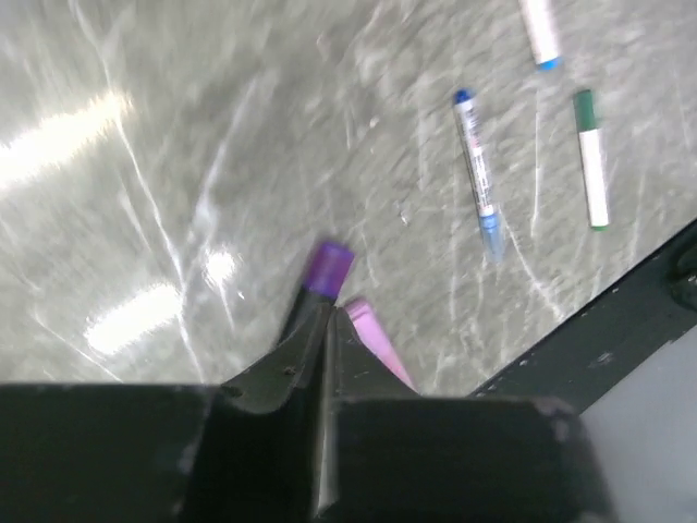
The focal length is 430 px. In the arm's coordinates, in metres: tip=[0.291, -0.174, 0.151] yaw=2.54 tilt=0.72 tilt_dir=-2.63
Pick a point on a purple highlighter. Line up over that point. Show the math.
Purple highlighter: at (328, 266)
Where the gripper would land: (260, 241)
Error right in the image ≈ 0.041 m
Error up in the image ≈ -0.016 m
Image right, in the arm's axes = (cos(yaw), sin(yaw)) = (cos(2.54), sin(2.54)) = (-0.824, 0.566)
Image up, in the arm's axes = (-sin(yaw), cos(yaw)) = (-0.566, -0.824)
Move = error right × image right + error up × image up = 0.041 × (-0.824, 0.566) + (-0.016) × (-0.566, -0.824) = (-0.025, 0.036) m
Target = tip + move = (0.291, -0.174) + (-0.025, 0.036) = (0.266, -0.138) m
Length of the move = √((-0.025)² + 0.036²) = 0.044 m
Lined up to begin with (within 0.02 m)? 0.044 ≥ 0.02, so no
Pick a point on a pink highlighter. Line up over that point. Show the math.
Pink highlighter: at (376, 338)
Where the gripper would land: (260, 241)
Error right in the image ≈ 0.082 m
Error up in the image ≈ -0.077 m
Image right, in the arm's axes = (cos(yaw), sin(yaw)) = (cos(2.54), sin(2.54)) = (-0.824, 0.566)
Image up, in the arm's axes = (-sin(yaw), cos(yaw)) = (-0.566, -0.824)
Move = error right × image right + error up × image up = 0.082 × (-0.824, 0.566) + (-0.077) × (-0.566, -0.824) = (-0.024, 0.110) m
Target = tip + move = (0.291, -0.174) + (-0.024, 0.110) = (0.267, -0.064) m
Length of the move = √((-0.024)² + 0.110²) = 0.113 m
Lined up to begin with (within 0.02 m)? 0.113 ≥ 0.02, so no
